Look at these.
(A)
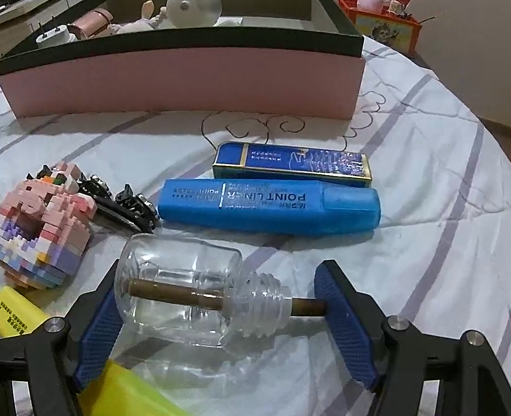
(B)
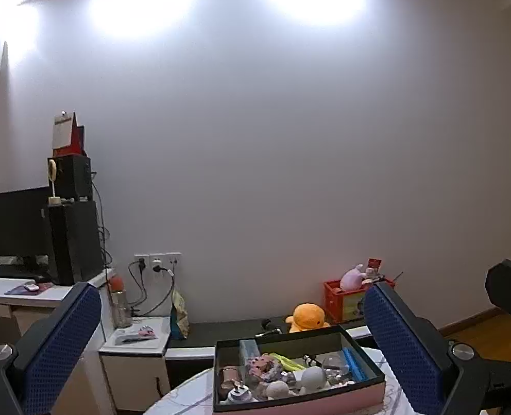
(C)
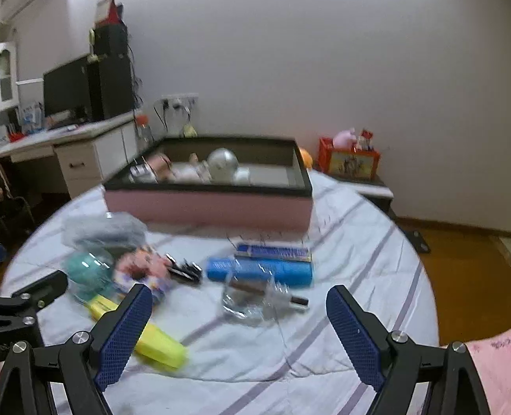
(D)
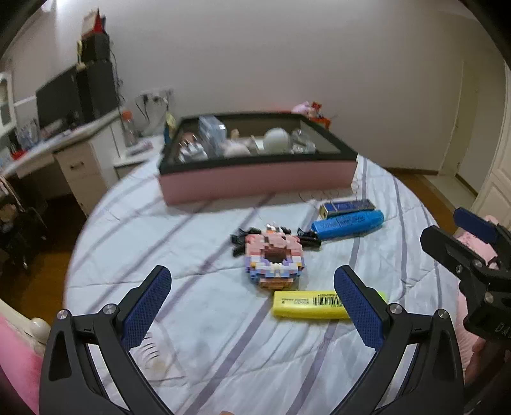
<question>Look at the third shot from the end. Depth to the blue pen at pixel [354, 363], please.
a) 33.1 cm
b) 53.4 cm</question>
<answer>b)</answer>
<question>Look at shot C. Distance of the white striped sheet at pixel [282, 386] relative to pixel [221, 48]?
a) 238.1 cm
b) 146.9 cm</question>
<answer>b)</answer>
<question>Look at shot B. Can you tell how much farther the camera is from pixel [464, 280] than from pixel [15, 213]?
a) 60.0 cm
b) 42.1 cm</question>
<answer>b)</answer>
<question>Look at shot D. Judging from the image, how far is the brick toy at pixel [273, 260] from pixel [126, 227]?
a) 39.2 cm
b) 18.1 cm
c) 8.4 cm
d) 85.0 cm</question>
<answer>b)</answer>
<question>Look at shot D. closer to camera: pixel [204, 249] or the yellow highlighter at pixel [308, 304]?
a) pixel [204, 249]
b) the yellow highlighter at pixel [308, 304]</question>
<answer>b)</answer>
